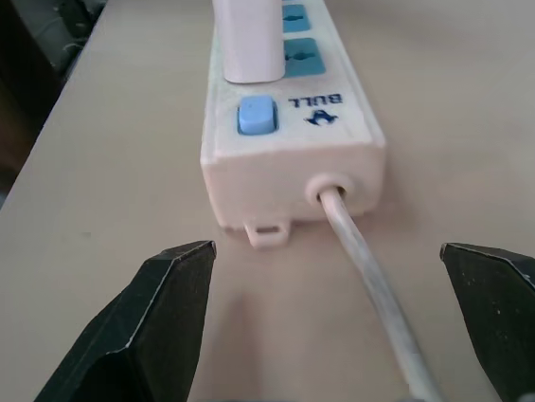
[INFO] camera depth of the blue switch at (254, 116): 0.12 metres
